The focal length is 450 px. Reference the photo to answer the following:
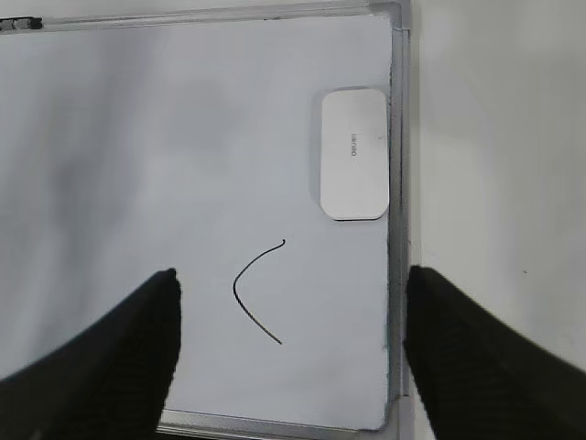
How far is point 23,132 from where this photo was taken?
514mm

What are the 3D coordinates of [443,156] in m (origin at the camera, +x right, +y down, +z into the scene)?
(0.137, -0.044, 0.417)

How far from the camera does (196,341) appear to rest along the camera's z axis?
15.80 inches

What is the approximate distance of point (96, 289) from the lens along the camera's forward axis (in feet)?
1.429

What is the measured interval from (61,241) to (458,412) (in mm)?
458

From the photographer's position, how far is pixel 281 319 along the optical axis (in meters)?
0.393

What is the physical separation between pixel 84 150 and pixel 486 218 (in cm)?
41.1

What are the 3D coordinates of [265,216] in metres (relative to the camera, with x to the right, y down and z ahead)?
(-0.029, 0.013, 0.425)

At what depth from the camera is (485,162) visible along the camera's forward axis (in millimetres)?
409

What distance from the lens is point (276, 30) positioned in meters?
0.488

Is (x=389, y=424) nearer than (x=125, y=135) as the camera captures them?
Yes

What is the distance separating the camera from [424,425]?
0.355m

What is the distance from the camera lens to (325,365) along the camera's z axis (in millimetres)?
373

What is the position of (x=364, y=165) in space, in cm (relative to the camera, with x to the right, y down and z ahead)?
(6.1, -3.3, 39.5)

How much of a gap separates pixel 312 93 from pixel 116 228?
0.784ft

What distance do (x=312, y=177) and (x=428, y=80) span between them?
0.150 m

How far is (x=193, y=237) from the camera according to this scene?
432 mm

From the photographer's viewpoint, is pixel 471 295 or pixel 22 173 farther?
pixel 22 173

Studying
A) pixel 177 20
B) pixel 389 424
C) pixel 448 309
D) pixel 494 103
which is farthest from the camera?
pixel 177 20

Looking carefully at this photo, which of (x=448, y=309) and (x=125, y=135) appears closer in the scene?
(x=448, y=309)

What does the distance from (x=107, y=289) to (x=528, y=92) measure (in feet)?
1.438

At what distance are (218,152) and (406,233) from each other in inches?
7.91

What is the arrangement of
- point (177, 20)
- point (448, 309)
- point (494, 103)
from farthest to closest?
point (177, 20) > point (494, 103) > point (448, 309)
